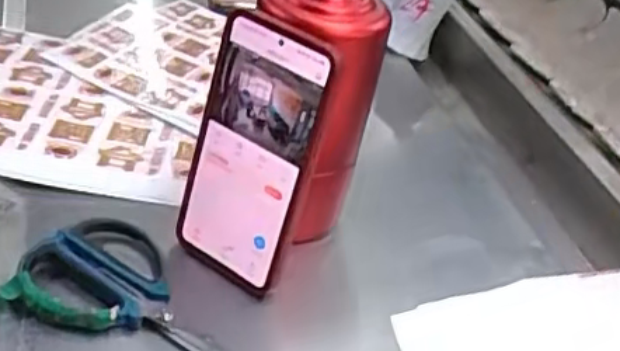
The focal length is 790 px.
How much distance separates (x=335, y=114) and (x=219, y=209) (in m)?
0.10

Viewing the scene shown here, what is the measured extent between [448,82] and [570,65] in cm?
13.2

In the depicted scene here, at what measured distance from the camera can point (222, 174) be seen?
0.50 metres

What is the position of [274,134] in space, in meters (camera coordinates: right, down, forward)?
(-0.022, -0.025, 0.479)

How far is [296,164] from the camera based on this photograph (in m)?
0.47

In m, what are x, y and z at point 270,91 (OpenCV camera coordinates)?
(-0.024, -0.050, 0.468)

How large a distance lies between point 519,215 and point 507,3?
1.141 ft

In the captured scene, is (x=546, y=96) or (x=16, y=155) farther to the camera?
(x=546, y=96)

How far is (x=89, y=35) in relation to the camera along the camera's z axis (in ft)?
2.46

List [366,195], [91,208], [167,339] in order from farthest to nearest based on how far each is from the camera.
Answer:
[366,195] > [91,208] > [167,339]

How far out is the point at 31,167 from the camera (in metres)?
0.57

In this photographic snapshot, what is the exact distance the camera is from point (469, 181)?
27.97 inches

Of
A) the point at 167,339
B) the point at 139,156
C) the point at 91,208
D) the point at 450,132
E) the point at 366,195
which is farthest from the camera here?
the point at 450,132

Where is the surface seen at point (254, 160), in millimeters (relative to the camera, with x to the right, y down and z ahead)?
(-34, -9, 488)

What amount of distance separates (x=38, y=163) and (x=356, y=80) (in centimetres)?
24.8

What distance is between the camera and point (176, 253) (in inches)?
21.10

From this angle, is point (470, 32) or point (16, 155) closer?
point (16, 155)

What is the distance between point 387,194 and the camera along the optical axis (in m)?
0.72

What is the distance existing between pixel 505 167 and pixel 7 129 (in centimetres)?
42.7

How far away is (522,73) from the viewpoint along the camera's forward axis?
78.7cm

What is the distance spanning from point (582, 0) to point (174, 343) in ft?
2.31

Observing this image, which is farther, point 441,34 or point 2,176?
point 441,34

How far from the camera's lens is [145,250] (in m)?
0.53
